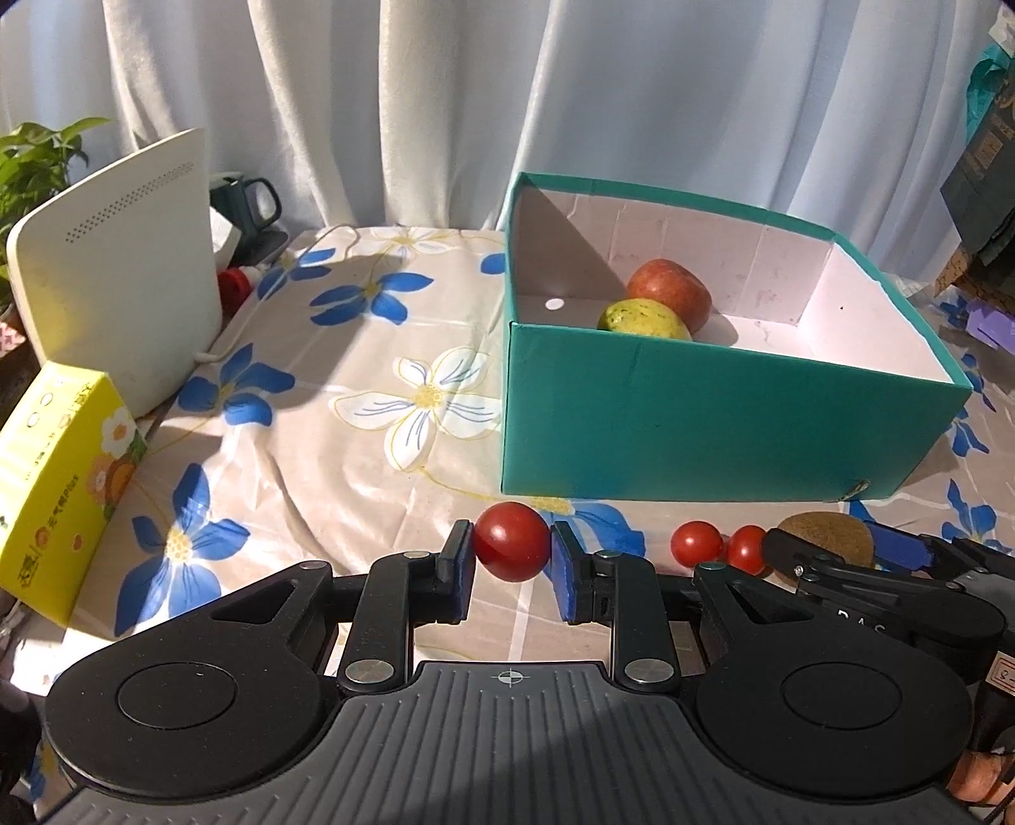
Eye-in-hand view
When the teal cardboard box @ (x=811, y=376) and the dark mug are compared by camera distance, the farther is the dark mug.
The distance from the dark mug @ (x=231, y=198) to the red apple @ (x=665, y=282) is 421 mm.
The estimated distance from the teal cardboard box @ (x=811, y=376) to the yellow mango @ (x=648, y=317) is 117 mm.
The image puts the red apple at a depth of 316 mm.
